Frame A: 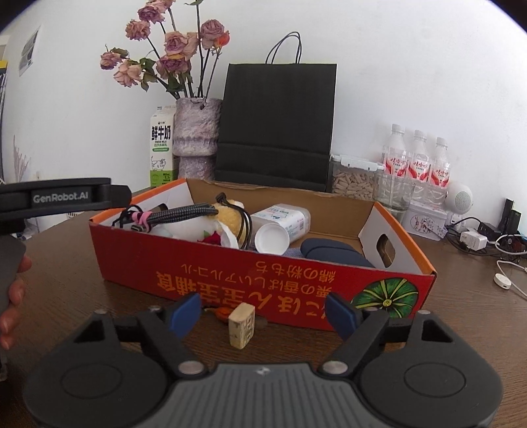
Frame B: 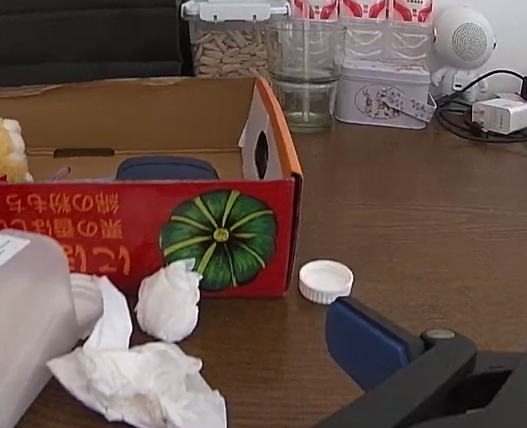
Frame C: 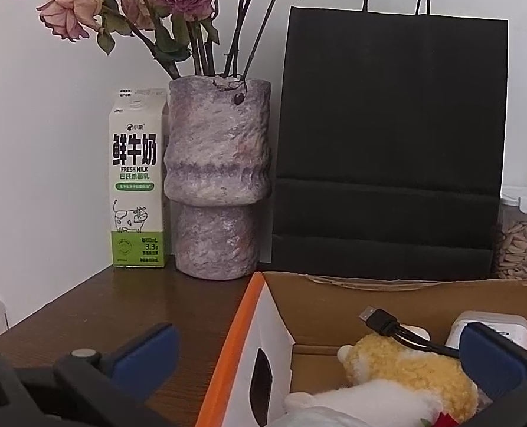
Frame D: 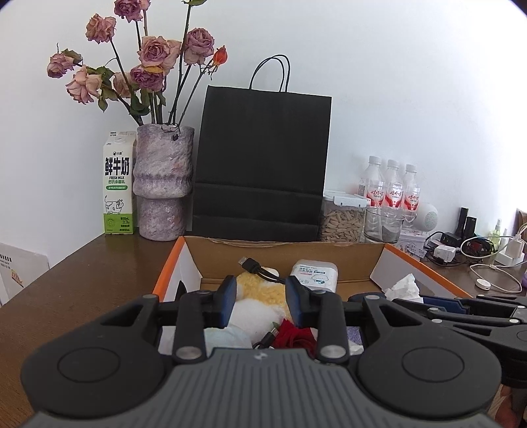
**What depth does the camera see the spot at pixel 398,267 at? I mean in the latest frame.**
0.337m.

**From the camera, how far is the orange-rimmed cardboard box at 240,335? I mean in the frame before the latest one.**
0.246m.

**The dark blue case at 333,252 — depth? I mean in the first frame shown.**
0.244m.

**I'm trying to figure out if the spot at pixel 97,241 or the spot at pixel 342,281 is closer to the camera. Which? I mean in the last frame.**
The spot at pixel 342,281.

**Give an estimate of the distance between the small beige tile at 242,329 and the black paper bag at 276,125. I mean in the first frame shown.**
0.441m.

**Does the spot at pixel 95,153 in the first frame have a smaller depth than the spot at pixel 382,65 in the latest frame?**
No.

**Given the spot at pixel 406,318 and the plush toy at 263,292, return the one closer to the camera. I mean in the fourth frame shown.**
The spot at pixel 406,318.

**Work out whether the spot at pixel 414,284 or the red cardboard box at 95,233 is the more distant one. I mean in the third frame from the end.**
The spot at pixel 414,284.

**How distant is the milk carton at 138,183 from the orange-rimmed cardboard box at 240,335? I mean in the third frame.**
0.354m.

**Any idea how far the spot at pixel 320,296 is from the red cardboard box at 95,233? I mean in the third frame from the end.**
0.124m.

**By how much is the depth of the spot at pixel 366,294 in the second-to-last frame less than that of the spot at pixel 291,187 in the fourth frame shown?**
0.137m.

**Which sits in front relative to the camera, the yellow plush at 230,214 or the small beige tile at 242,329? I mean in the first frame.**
The small beige tile.

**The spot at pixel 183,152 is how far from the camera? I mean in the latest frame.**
0.463m.

